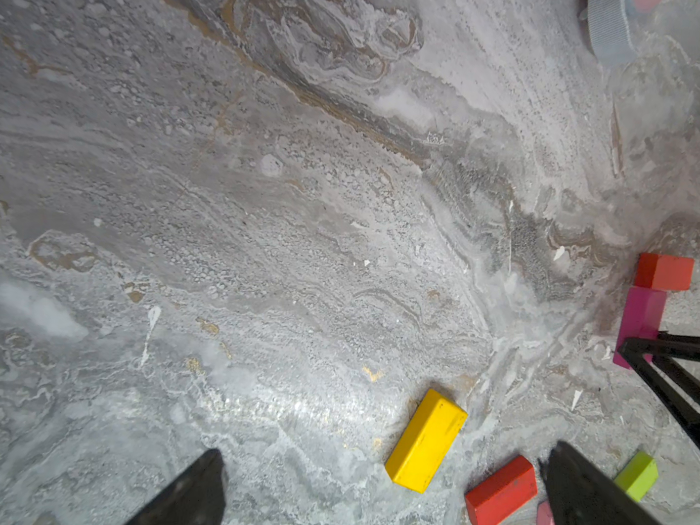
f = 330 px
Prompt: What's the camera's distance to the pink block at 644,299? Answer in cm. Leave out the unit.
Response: 27.4

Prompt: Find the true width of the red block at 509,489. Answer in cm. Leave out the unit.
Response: 3.4

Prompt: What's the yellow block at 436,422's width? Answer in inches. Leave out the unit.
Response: 1.3

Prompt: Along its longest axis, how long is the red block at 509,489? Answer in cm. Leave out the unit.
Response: 6.3

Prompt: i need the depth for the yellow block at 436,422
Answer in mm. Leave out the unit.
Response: 218

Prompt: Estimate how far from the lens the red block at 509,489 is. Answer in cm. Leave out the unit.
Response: 26.1

